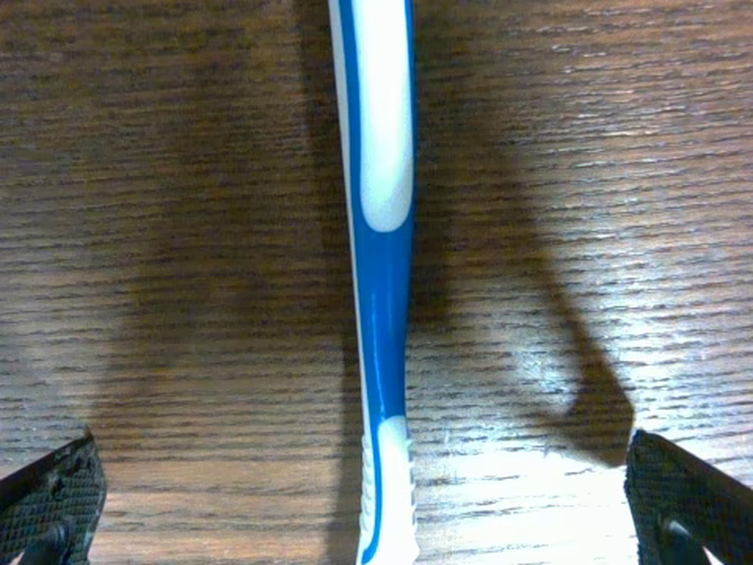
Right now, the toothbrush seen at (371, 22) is 7.4cm from the gripper tips.
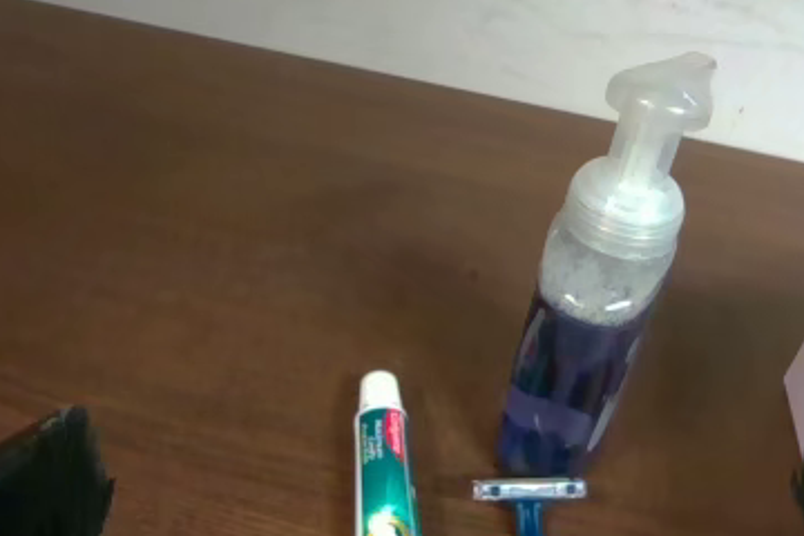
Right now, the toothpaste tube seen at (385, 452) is 19.5cm from the gripper tips.
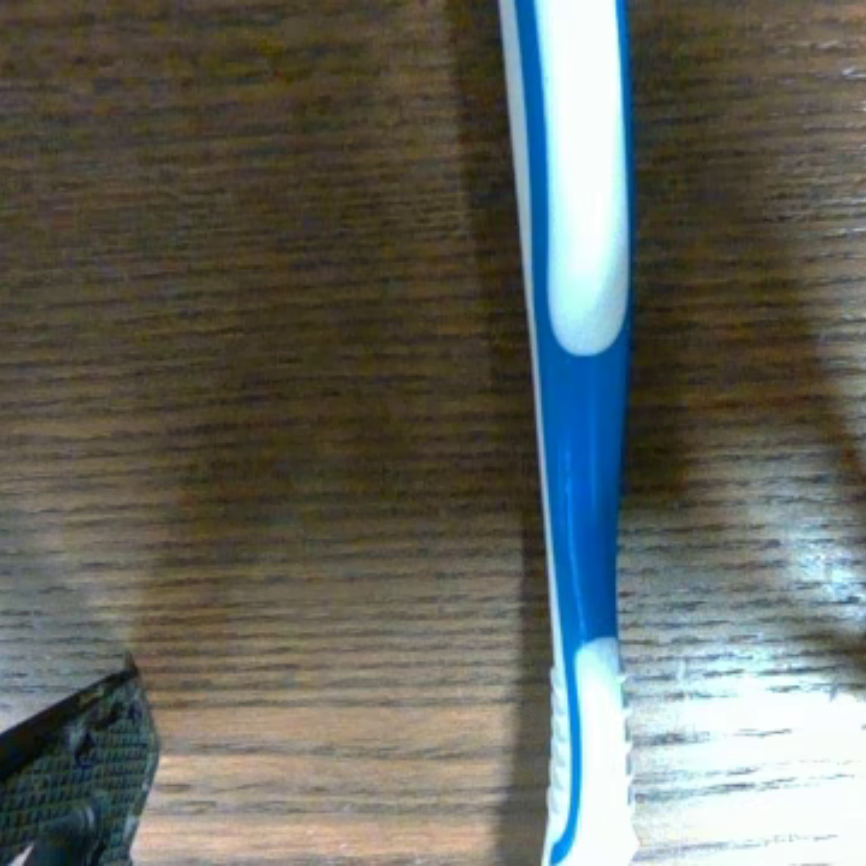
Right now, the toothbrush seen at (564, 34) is 7.4cm from the gripper tips.
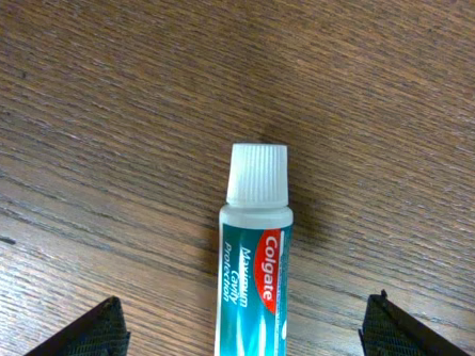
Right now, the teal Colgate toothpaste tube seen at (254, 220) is 2.6cm from the gripper tips.
